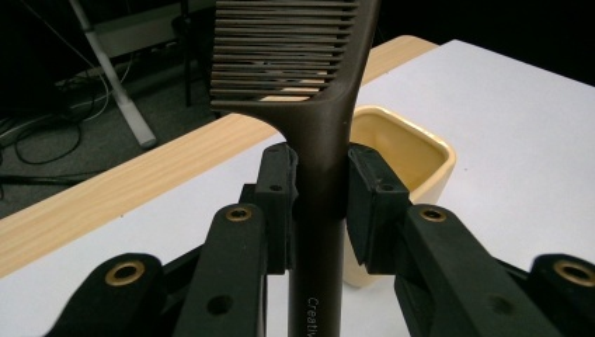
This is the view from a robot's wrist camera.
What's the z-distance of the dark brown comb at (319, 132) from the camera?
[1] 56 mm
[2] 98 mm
[2]
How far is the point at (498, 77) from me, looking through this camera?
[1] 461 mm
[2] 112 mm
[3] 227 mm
[1]
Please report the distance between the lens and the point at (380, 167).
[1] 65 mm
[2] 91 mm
[2]
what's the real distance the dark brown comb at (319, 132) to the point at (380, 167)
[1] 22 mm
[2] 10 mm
[1]
